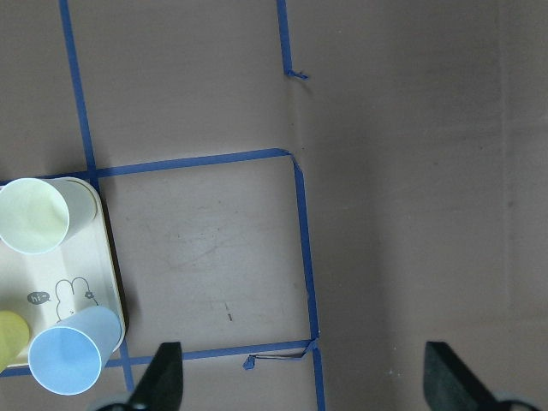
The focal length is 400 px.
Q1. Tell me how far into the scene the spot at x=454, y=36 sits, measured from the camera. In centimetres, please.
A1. It's roughly 44.1 cm from the lens.

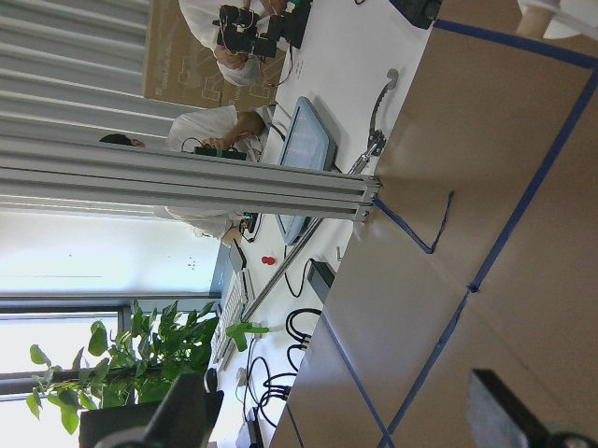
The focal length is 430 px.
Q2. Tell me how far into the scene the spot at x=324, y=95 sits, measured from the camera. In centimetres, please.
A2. It's roughly 96.9 cm from the lens.

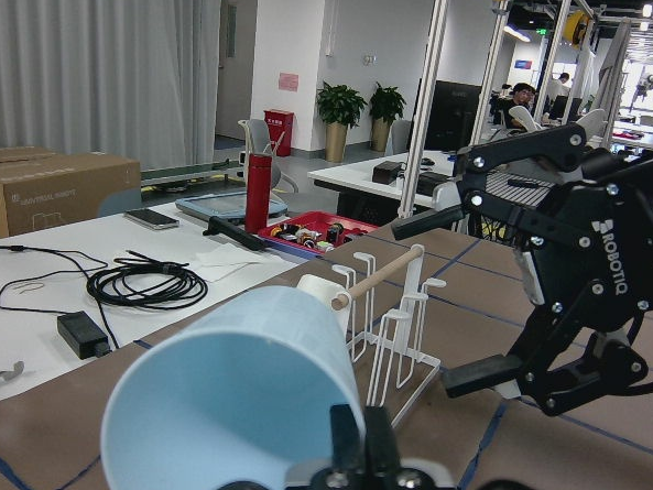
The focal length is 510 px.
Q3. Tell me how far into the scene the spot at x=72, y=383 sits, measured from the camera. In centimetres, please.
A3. It's roughly 62.7 cm from the lens.

